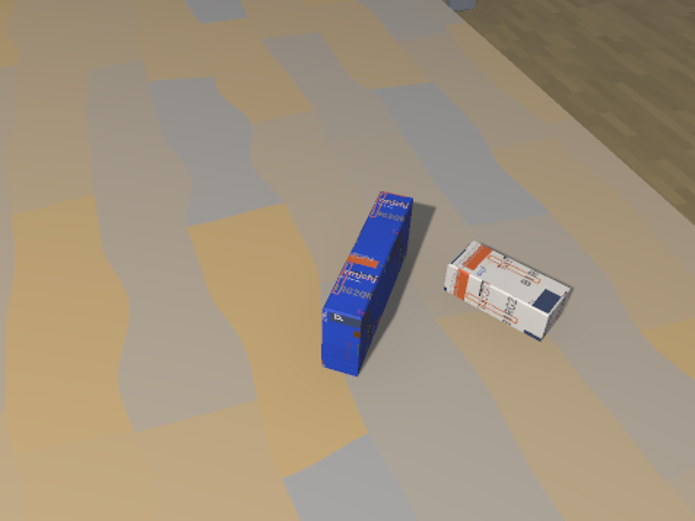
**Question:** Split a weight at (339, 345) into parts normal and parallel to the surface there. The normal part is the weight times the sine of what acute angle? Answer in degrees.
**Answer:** 0

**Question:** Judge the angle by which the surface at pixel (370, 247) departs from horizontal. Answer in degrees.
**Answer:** 0

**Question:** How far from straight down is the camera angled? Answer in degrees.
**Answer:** 47

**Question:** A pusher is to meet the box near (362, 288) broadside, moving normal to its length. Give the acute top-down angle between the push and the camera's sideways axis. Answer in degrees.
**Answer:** 16

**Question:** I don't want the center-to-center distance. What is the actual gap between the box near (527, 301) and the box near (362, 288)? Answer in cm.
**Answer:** 2.5

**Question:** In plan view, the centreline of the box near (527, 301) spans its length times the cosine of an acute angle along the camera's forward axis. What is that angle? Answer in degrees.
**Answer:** 54

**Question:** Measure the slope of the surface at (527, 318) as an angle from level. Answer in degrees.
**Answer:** 90

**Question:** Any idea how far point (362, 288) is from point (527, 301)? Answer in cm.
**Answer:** 8.2

